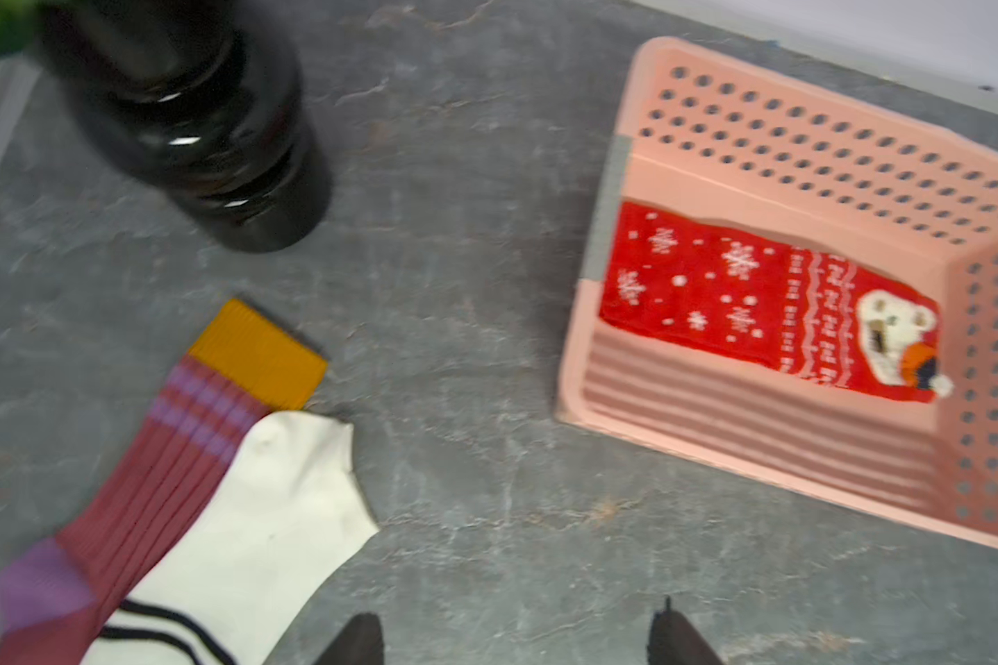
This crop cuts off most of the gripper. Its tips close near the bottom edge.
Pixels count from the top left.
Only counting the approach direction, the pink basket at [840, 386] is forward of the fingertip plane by 20.7 cm.
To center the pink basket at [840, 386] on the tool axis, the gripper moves 21.9 cm right and 5.6 cm down.
